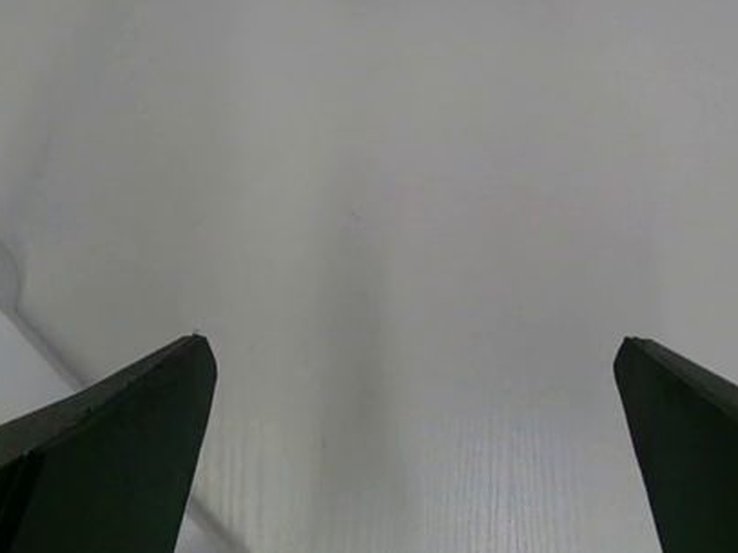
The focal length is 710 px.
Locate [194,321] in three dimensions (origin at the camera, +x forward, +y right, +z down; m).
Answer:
(0.340, -0.081, 0.021)

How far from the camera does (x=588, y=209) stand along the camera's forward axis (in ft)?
1.18

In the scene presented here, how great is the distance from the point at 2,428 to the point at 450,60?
0.32m

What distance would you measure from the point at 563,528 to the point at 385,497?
8.4 centimetres

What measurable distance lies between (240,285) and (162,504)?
22.4cm

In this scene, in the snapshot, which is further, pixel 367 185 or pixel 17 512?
pixel 367 185

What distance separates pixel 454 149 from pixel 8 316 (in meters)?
0.22

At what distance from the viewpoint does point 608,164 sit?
1.197 ft

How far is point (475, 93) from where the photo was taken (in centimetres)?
37.2

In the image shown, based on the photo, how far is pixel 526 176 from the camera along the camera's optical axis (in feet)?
1.19

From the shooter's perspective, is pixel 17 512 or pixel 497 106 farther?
pixel 497 106

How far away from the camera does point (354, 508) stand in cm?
32.2

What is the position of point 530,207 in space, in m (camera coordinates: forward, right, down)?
(0.358, 0.083, -0.035)

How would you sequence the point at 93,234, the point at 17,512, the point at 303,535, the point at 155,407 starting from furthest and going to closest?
1. the point at 93,234
2. the point at 303,535
3. the point at 155,407
4. the point at 17,512

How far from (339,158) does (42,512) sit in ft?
0.95

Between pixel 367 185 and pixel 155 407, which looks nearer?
pixel 155 407

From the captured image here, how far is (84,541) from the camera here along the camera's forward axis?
0.318 feet

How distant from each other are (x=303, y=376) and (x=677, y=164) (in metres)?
0.23

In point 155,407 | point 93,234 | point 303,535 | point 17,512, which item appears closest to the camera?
point 17,512

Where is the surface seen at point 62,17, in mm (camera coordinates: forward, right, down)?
(375, -158, -134)

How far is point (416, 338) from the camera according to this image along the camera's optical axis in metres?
0.34

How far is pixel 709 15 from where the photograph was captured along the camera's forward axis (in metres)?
0.39

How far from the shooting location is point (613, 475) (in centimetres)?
32.7
